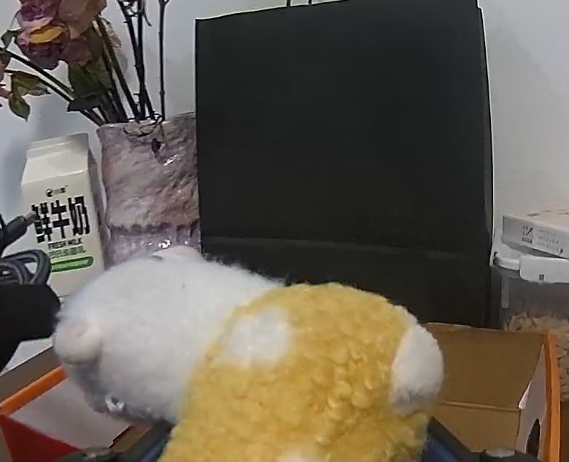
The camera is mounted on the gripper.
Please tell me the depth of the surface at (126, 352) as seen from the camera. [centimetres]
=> 12.9 cm
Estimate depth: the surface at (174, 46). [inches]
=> 23.5 in
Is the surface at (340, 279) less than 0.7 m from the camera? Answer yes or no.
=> Yes
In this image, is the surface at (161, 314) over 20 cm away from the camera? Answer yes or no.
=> No
